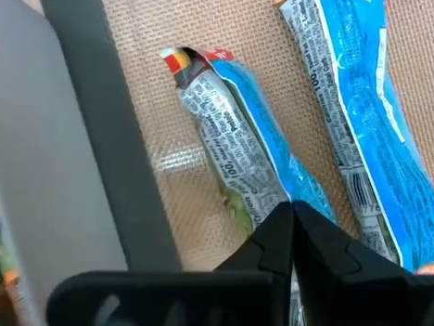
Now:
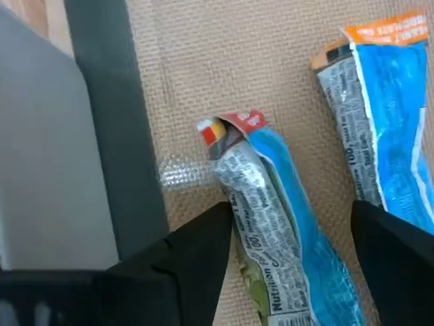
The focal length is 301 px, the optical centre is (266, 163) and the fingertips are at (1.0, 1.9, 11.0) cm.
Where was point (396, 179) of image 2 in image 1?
[359, 98]
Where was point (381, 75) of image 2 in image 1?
out of view
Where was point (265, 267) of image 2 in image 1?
[245, 196]
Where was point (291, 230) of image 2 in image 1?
[262, 152]
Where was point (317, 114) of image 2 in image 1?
[284, 49]
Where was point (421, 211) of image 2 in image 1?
[387, 129]
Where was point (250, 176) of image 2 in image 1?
[217, 101]
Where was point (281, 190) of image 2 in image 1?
[247, 113]
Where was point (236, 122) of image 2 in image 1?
[200, 50]
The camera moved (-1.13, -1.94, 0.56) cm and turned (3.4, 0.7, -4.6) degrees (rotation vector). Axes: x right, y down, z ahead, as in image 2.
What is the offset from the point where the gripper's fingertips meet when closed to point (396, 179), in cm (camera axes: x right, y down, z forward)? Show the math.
Same point in image 1: (359, 98)
Lens distortion: small
With the camera's turn undone = (359, 98) rotated by (-3.4, -0.7, 4.6) degrees = (358, 124)
Disparity in y = 124 − 179 = -55 px
Pixels from centre = 124 − 163 = -39 px
Depth = (focal length × move down − pixels from centre × move ahead) ÷ disparity = (301 × (-1.94) − (-39) × 0.56) ÷ (-55) = (-583.94 − (-21.84)) ÷ (-55) = -562.1 ÷ (-55) = 10.2 cm
Right of the camera = (x − centre x) × depth ÷ focal length = (396 − 266) × 10.2 ÷ 301 = 4.4 cm
Down from the camera = (y − centre y) × depth ÷ focal length = (179 − 163) × 10.2 ÷ 301 = 0.5 cm
From the fingertips = (right, down, depth) − fingertips = (4.4, 0.5, 10.2) − (1.0, 1.9, 11.0) = (3.4, -1.4, -0.8) cm
If I closed now, would that point be between the fingertips? maybe
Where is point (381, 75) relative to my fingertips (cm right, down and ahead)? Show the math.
Same point in image 1: out of view, so can't triangulate
Depth ≈ 9.9 cm
Right of the camera = (x − centre x) × depth ÷ focal length = (381 − 266) × 9.9 ÷ 301 = 3.8 cm
Down from the camera = (y − centre y) × depth ÷ focal length = (75 − 163) × 9.9 ÷ 301 = -2.9 cm
From the fingertips = (right, down, depth) − fingertips = (3.8, -2.9, 9.9) − (1.0, 1.9, 11.0) = (2.8, -4.8, -1.1) cm
If I closed now, would that point be between the fingertips? no
